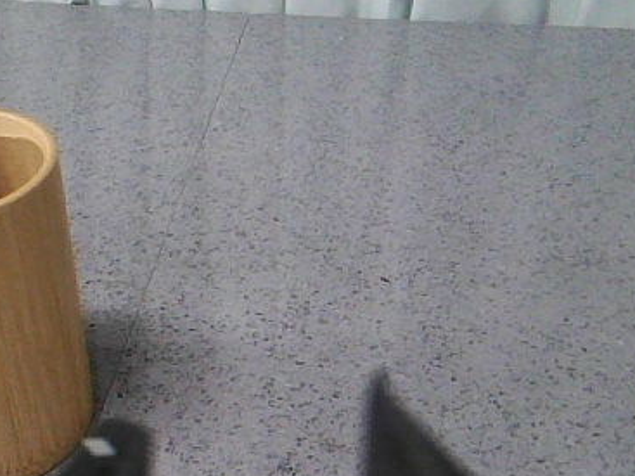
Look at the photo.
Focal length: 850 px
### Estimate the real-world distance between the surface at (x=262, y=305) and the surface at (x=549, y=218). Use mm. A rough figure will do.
182 mm

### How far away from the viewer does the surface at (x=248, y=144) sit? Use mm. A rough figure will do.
563 mm

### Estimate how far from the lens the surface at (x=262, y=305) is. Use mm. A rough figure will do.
430 mm

